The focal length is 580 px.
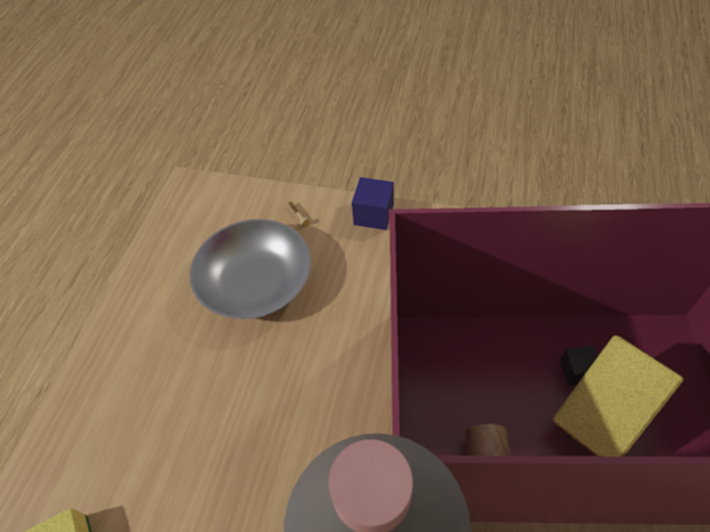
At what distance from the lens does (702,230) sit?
470 mm

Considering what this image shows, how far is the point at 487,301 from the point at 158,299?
0.35 metres

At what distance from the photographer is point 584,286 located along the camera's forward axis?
54.1 centimetres

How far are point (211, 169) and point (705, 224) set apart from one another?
1.48 metres

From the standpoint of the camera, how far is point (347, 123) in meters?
1.82

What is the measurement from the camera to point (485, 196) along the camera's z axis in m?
1.61

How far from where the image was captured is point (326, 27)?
2.12 metres

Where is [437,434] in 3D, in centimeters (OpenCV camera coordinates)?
(7.5, 15.4, 52.5)

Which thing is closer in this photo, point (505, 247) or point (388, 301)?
point (505, 247)

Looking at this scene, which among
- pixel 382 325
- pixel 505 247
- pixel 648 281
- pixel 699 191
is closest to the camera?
pixel 505 247

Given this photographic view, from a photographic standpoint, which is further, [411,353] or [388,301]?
[388,301]

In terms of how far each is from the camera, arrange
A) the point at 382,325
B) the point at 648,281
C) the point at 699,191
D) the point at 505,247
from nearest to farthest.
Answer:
the point at 505,247 < the point at 648,281 < the point at 382,325 < the point at 699,191

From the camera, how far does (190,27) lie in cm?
217.2

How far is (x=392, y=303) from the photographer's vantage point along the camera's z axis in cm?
41.3

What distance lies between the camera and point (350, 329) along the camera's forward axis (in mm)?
595

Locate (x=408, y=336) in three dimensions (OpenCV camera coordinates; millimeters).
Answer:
(54, 71, 584)

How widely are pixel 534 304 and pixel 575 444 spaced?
13.5cm

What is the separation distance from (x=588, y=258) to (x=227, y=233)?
375mm

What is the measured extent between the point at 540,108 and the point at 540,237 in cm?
146.7

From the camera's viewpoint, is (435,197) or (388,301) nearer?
(388,301)

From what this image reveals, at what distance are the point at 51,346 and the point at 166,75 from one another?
104.7 centimetres

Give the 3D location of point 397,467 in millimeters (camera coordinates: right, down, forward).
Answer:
(15, 73, 209)

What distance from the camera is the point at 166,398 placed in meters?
0.56
